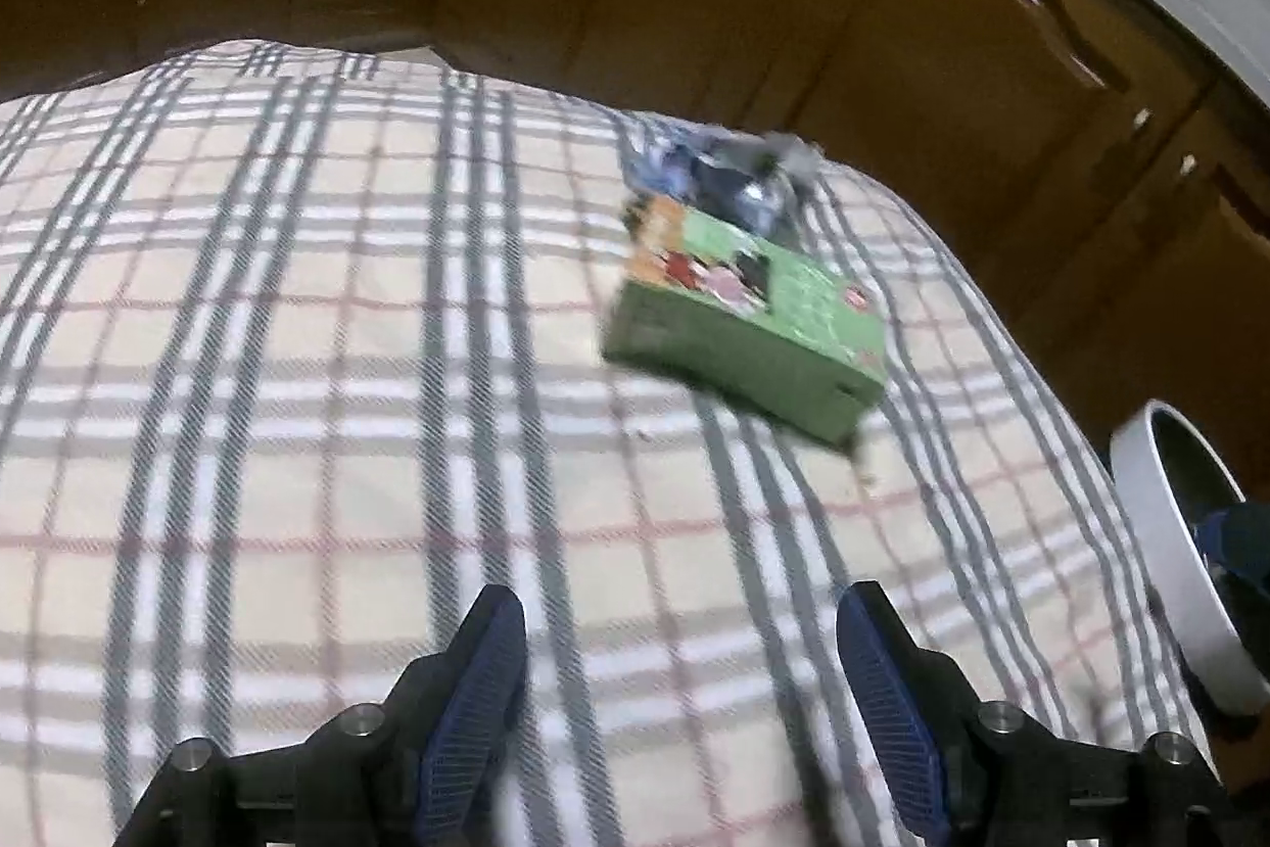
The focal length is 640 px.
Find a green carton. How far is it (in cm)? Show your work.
Pixel: (724, 308)
Edge pixels: (626, 273), (884, 372)
Size in the image = √((884 - 626)² + (372 - 273)²) = 276 px
Actual size ≈ 8.1 cm
Depth = focal length × actual size / size in the image = 640 × 8.1 / 276 = 18.8 cm
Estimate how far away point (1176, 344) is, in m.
0.505
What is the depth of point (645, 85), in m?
0.882
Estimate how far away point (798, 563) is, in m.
0.173
